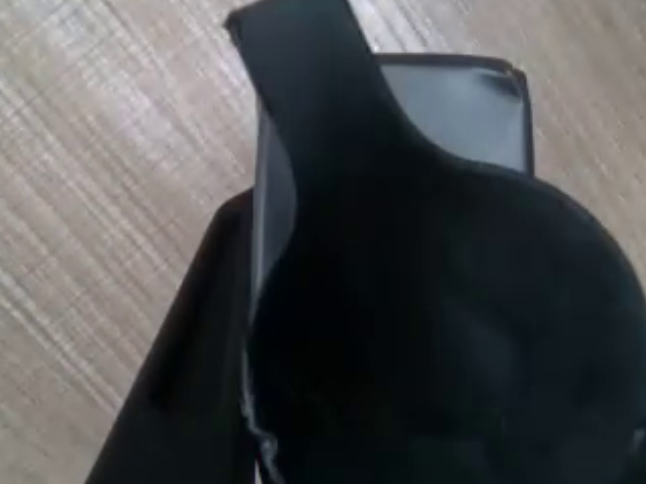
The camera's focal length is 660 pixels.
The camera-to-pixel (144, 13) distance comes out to 18 centimeters.
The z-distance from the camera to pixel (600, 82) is 21 centimeters.
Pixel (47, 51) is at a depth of 18 centimeters.
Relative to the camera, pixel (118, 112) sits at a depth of 19 centimeters.
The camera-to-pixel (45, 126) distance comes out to 18 centimeters.
